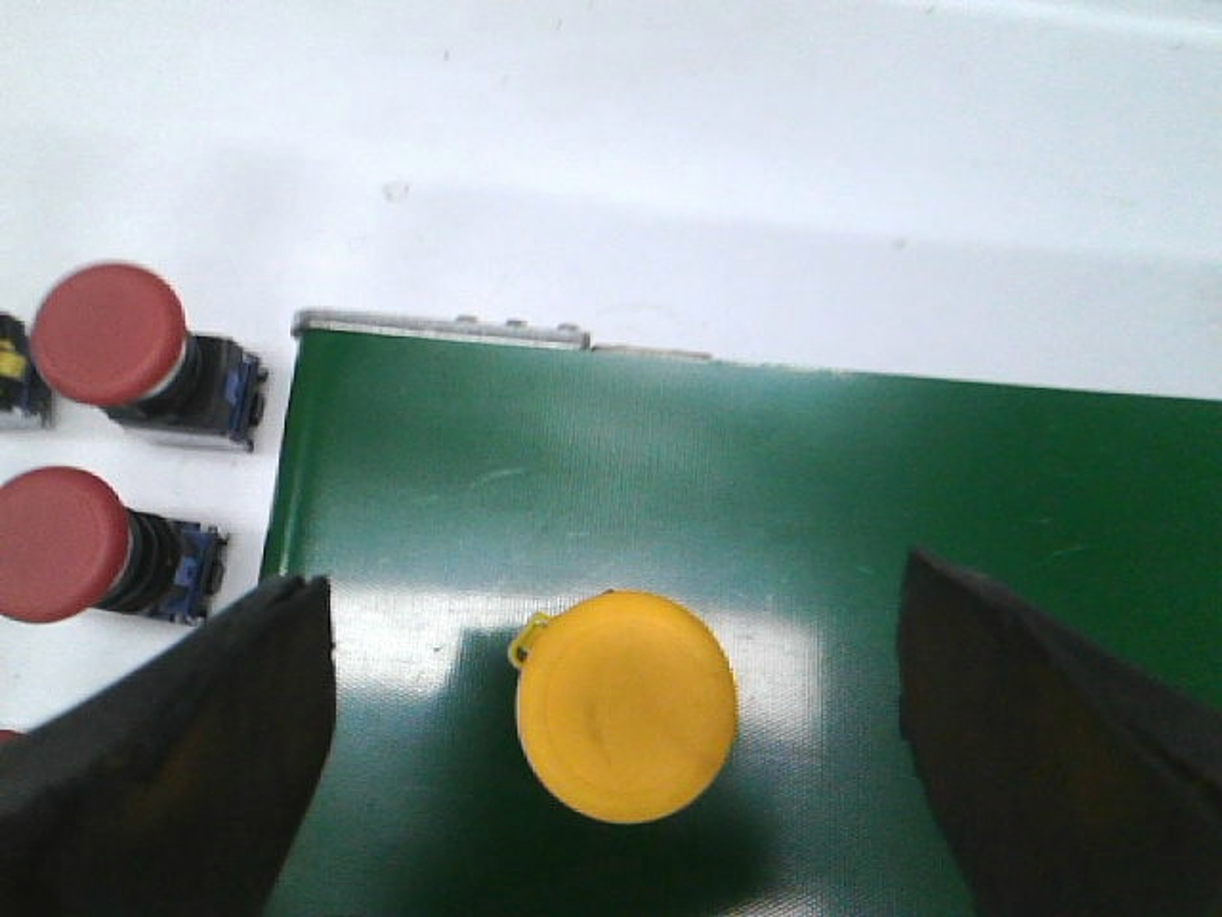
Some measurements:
Q1. Out of the green belt seen at (860, 495) and the yellow button seen at (623, 707), which is closer in?
A1. Of the green belt seen at (860, 495) and the yellow button seen at (623, 707), the shallower in depth is the yellow button.

Q2. To grasp the yellow button seen at (623, 707), what opening width is needed?
A2. The yellow button seen at (623, 707) is approximately 3.4 cm in width.

